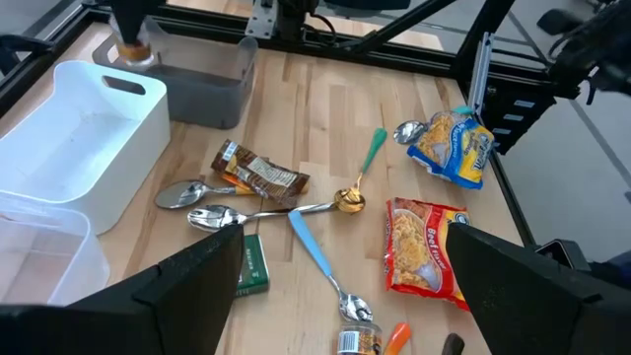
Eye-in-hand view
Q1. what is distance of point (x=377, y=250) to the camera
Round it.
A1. 40 centimetres

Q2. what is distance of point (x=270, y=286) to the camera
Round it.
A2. 35 centimetres

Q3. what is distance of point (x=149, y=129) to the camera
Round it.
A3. 38 centimetres

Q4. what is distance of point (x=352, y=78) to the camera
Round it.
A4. 62 centimetres

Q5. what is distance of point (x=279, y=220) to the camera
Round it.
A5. 40 centimetres

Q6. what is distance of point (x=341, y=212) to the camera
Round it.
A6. 43 centimetres

